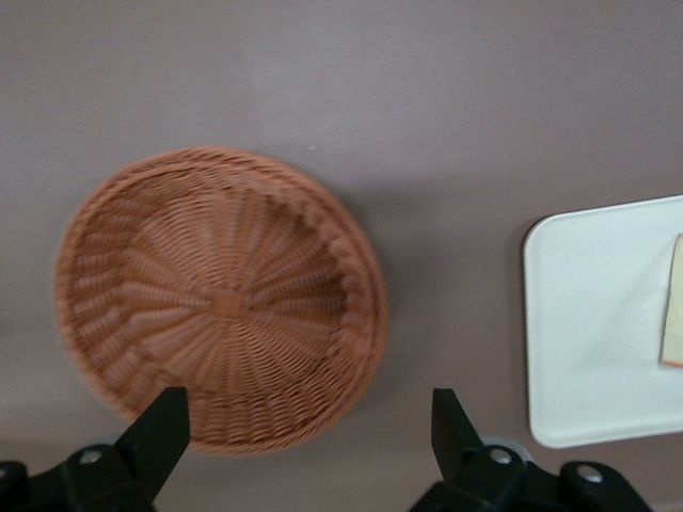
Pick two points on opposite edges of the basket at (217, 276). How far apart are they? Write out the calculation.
Actual size ~ 29.0 cm
Edge pixels: (67, 229), (377, 367)
Size in the image = sqrt((377 - 67)**2 + (367 - 229)**2) = 339 px
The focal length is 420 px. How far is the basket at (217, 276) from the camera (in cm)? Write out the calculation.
Depth = focal length * actual size / size in the image = 420 * 29.0 / 339 = 35.9 cm
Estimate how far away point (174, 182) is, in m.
0.352
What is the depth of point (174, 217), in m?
0.383
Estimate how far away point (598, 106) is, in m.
0.369
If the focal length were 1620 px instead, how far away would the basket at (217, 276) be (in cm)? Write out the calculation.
Depth = focal length * actual size / size in the image = 1620 * 29.0 / 339 = 138.6 cm
